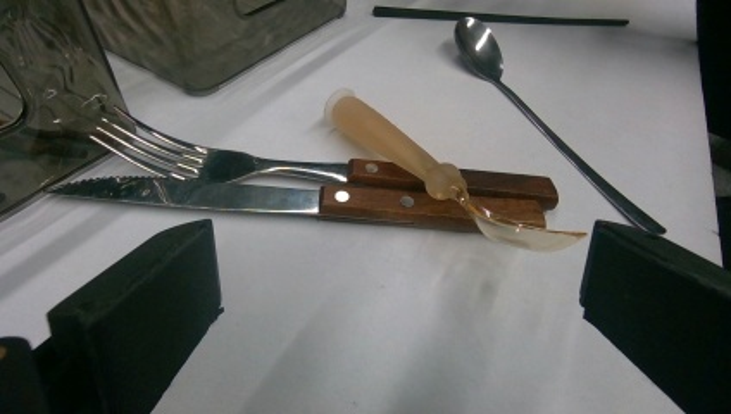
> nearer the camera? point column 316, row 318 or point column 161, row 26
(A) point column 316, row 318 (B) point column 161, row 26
A
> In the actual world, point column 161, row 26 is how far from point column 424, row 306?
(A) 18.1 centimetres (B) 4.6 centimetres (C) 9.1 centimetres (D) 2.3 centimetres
A
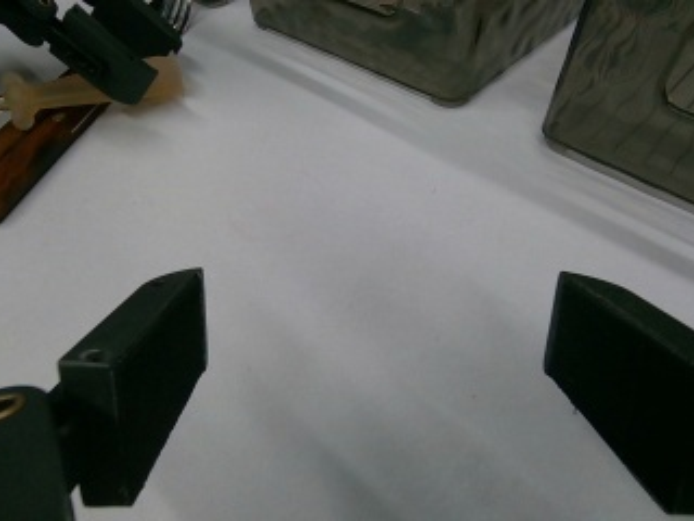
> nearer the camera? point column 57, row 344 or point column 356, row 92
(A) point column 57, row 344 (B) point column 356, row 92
A
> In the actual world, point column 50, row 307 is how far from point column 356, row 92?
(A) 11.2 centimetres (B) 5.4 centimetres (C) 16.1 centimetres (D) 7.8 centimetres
C
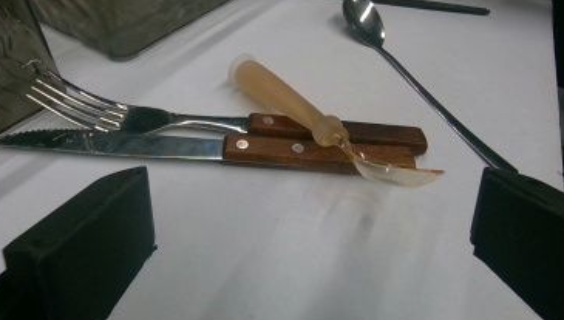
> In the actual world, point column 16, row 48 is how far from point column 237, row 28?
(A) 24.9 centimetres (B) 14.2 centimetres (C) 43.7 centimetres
B
